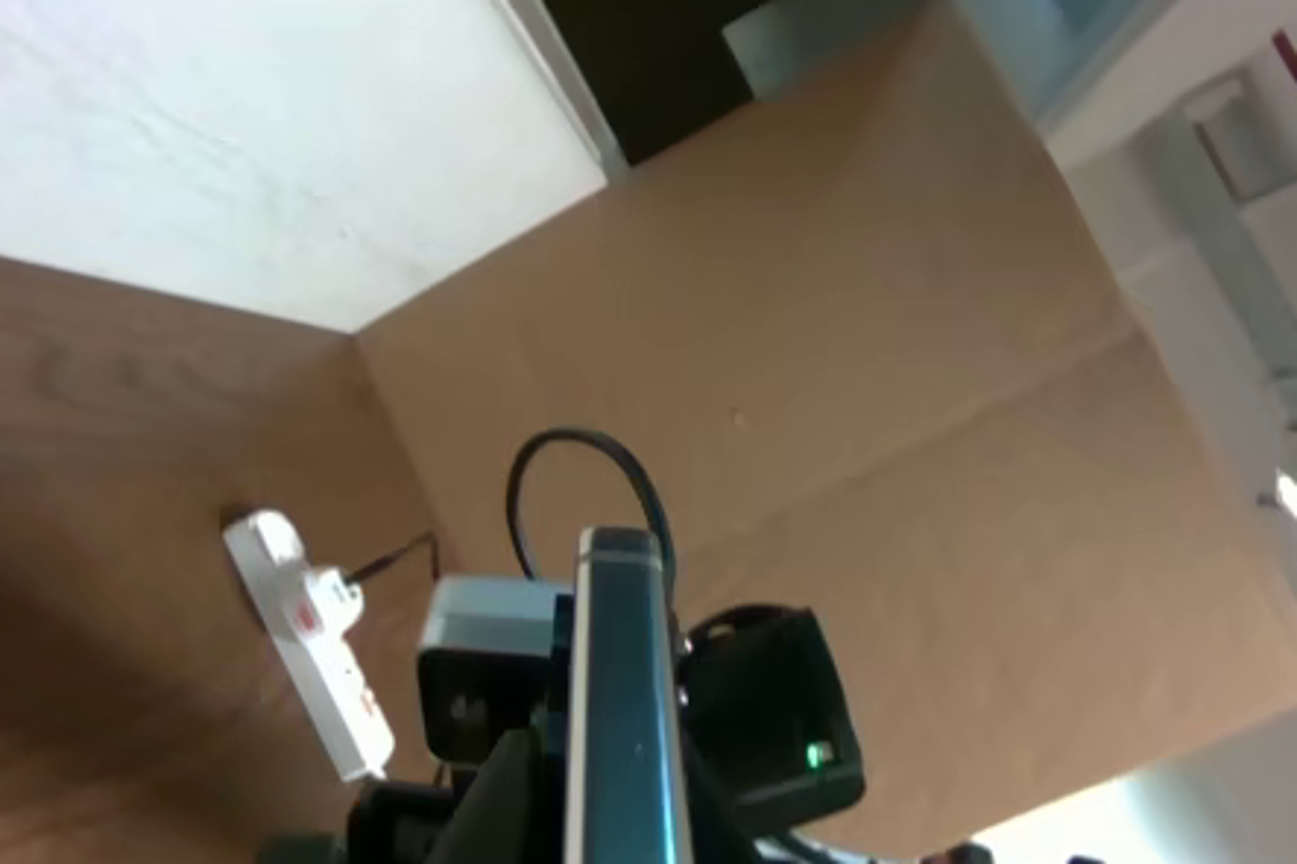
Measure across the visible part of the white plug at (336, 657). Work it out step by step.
Actual span ≈ 20.5 cm
Edges: (263, 511), (387, 758)
Span in pixels = √((387 − 263)² + (758 − 511)²) = 276 px
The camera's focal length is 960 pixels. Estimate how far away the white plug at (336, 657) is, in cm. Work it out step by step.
Distance from the camera = focal length × actual span / span in pixels = 960 × 20.5 / 276 = 71.3 cm
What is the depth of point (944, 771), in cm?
100.0
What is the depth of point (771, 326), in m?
1.033
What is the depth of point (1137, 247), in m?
3.027
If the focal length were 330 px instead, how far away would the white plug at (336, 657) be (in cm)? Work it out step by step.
Distance from the camera = focal length × actual span / span in pixels = 330 × 20.5 / 276 = 24.5 cm
